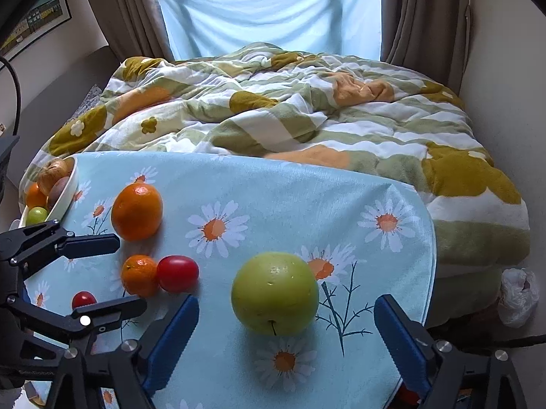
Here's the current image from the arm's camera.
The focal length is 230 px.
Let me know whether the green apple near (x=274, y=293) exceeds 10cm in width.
nope
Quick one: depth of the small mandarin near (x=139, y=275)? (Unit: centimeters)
15.6cm
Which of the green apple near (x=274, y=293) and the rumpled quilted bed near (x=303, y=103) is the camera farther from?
the rumpled quilted bed
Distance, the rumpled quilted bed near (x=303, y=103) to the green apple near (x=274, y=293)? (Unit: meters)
0.549m
